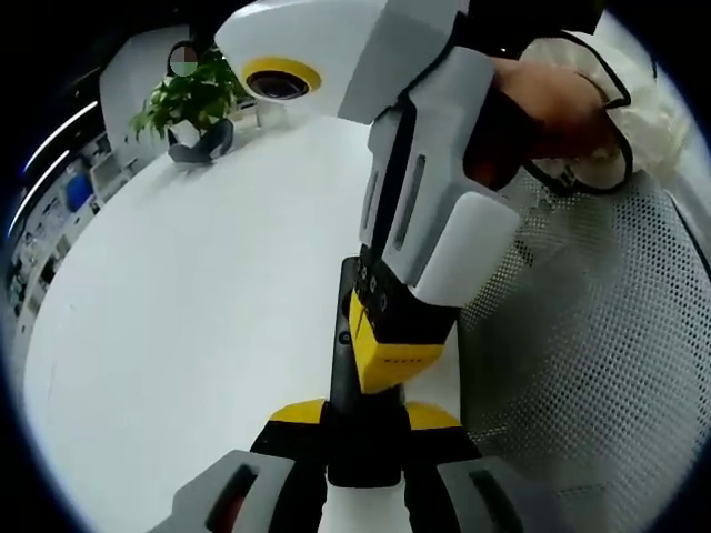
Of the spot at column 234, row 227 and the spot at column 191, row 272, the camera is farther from the spot at column 234, row 227.
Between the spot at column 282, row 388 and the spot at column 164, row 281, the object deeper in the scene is the spot at column 164, row 281.
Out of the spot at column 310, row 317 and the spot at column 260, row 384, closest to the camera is the spot at column 260, row 384.
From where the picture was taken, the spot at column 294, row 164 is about 330 mm away.
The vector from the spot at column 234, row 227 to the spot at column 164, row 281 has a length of 102 mm.
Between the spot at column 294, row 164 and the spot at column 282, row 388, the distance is 332 mm.
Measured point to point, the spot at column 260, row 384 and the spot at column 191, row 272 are 144 mm apart.
